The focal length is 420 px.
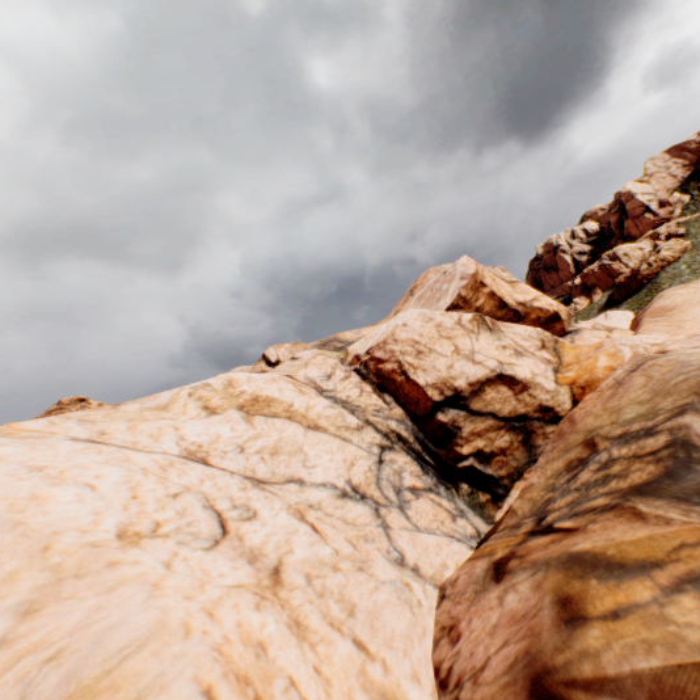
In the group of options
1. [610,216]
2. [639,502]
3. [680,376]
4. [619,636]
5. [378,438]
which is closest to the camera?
[619,636]

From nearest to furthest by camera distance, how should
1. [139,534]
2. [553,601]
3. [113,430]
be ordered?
[553,601], [139,534], [113,430]

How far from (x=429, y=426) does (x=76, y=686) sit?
1304 centimetres

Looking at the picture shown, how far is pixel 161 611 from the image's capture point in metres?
5.65

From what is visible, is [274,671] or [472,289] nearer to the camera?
[274,671]

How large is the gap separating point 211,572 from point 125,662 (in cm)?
229

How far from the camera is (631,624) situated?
478 cm

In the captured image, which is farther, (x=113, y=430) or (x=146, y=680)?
(x=113, y=430)

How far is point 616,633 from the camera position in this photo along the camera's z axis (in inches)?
188

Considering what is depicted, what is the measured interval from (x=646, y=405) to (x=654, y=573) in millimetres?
5860

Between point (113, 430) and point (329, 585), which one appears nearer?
point (329, 585)

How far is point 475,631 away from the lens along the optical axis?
267 inches

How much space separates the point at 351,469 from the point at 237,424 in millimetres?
3883

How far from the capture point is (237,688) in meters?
4.71

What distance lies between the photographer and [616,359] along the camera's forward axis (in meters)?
14.7

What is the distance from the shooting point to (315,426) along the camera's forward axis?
14.2m

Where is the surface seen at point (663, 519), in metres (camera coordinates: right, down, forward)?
(4.77, 2.59, 5.99)

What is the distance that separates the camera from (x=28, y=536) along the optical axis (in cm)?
631

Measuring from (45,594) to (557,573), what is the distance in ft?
23.9

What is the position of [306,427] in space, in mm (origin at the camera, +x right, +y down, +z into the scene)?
(-1430, 2637, 13886)

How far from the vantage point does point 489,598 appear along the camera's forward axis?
23.3 feet

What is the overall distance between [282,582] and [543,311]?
1839cm

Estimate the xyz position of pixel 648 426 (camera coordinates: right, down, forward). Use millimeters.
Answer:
(6800, 1770, 9133)
